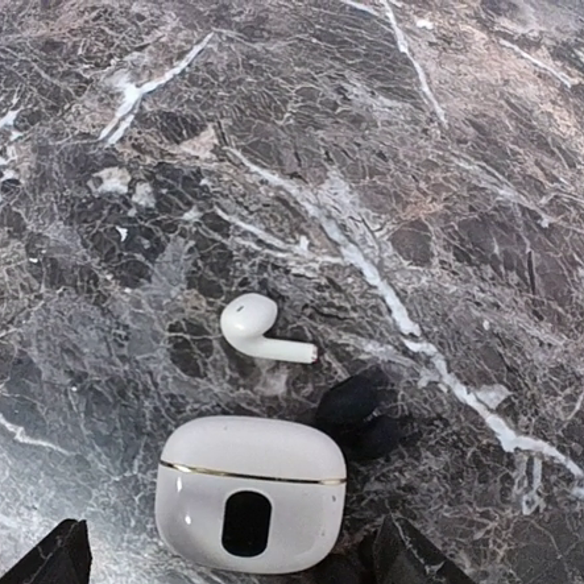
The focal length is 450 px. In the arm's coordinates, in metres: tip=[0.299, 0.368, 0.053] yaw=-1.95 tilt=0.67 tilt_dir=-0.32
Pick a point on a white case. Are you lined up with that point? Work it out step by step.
White case: at (251, 488)
Where the gripper would land, going straight down: (236, 529)
Offset right in the image ≈ 0.004 m
Offset up in the image ≈ 0.011 m
Image right, in the arm's axes = (cos(yaw), sin(yaw)) = (cos(-1.95), sin(-1.95)) = (-0.370, -0.929)
Image up, in the arm's axes = (-sin(yaw), cos(yaw)) = (0.929, -0.370)
Move = offset right · image right + offset up · image up = 0.004 · (-0.370, -0.929) + 0.011 · (0.929, -0.370) = (0.009, -0.008) m
Goal = tip + move = (0.299, 0.368) + (0.009, -0.008) = (0.308, 0.360) m
Distance to move = √(0.009² + (-0.008)²) = 0.012 m
Lined up (within 0.02 m)? 0.012 < 0.02, so yes
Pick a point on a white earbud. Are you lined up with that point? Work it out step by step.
White earbud: at (248, 317)
Where the gripper would land, going straight down: (236, 529)
Offset right in the image ≈ 0.003 m
Offset up in the image ≈ 0.059 m
Image right, in the arm's axes = (cos(yaw), sin(yaw)) = (cos(-1.95), sin(-1.95)) = (-0.370, -0.929)
Image up, in the arm's axes = (-sin(yaw), cos(yaw)) = (0.929, -0.370)
Move = offset right · image right + offset up · image up = 0.003 · (-0.370, -0.929) + 0.059 · (0.929, -0.370) = (0.054, -0.025) m
Goal = tip + move = (0.299, 0.368) + (0.054, -0.025) = (0.353, 0.343) m
Distance to move = √(0.054² + (-0.025)²) = 0.060 m
Lined up (within 0.02 m)? 0.060 ≥ 0.02, so no
